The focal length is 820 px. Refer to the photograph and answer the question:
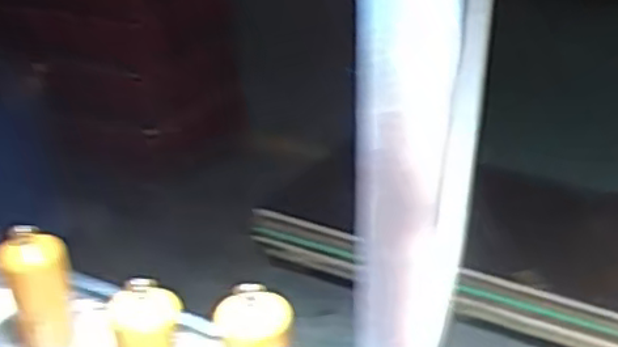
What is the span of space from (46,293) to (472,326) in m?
1.360

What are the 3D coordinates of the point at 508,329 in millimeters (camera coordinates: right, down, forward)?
(525, 409, 2149)

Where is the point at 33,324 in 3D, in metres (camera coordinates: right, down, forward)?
(-0.389, 0.212, 1.149)

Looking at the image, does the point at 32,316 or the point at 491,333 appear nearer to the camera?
the point at 32,316

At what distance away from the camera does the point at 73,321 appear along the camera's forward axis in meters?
1.212

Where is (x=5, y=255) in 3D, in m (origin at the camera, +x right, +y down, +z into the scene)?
(-0.400, 0.109, 1.075)

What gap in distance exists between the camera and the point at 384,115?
0.513 m

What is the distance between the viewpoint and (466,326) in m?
2.197

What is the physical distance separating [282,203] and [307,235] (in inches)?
10.46

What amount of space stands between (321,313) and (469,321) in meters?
0.399

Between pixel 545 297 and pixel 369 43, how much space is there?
1.785 metres

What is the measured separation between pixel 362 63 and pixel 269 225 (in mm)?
1831

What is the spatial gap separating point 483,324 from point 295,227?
22.47 inches

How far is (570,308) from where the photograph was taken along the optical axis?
6.984 ft

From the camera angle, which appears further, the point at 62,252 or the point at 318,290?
the point at 318,290

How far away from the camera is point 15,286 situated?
1.098m

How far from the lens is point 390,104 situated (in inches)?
20.06

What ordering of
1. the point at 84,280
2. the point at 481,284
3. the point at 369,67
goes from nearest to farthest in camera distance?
the point at 369,67 < the point at 84,280 < the point at 481,284

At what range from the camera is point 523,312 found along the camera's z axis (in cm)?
213.6

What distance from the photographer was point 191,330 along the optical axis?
115.7 centimetres

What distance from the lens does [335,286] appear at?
2.250 m

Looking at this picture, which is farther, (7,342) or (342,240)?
(342,240)

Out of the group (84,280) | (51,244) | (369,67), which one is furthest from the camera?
(84,280)
